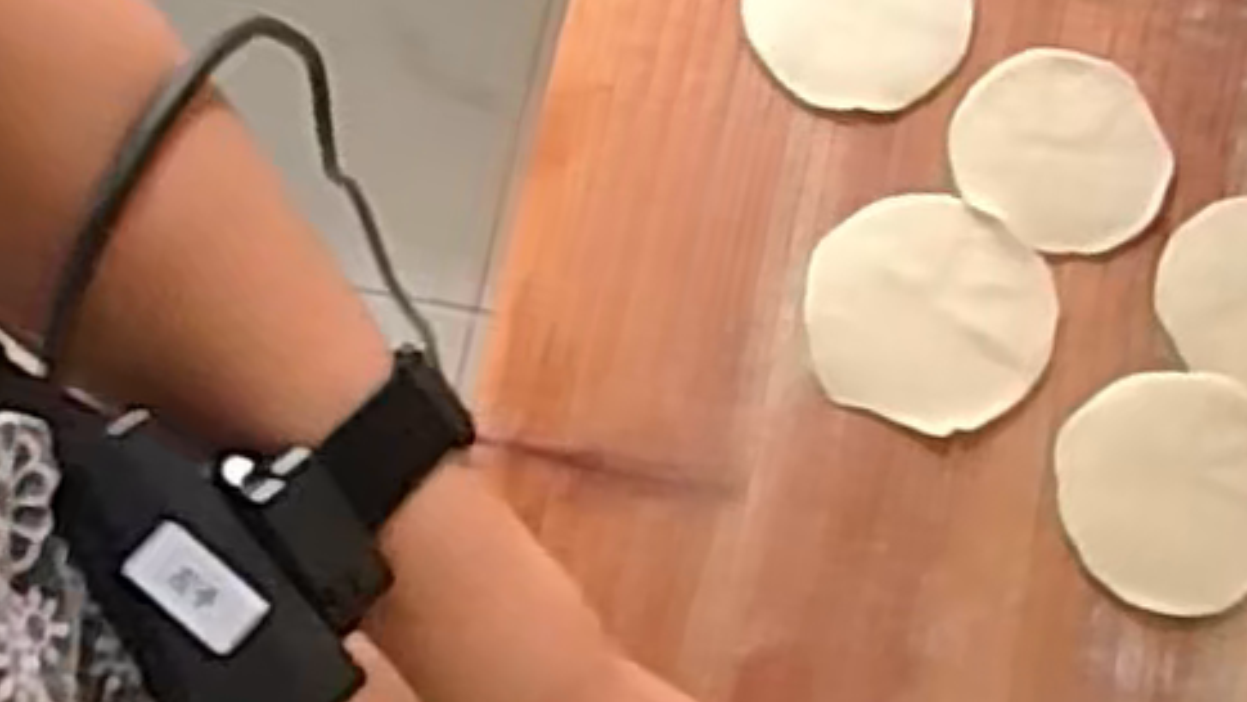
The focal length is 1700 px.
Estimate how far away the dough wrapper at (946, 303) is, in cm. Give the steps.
Edge pixels: (801, 317), (1059, 317)
Physical size: about 7.9 cm
Size in the image = 1059 - 801 = 258 px
Depth = focal length * physical size / size in the image = 1700 * 7.9 / 258 = 52.1 cm
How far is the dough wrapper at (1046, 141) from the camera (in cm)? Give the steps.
Edge pixels: (946, 157), (1174, 158)
Physical size: about 7.2 cm
Size in the image = sqrt((1174 - 946)^2 + (158 - 157)^2) = 228 px
Depth = focal length * physical size / size in the image = 1700 * 7.2 / 228 = 53.7 cm
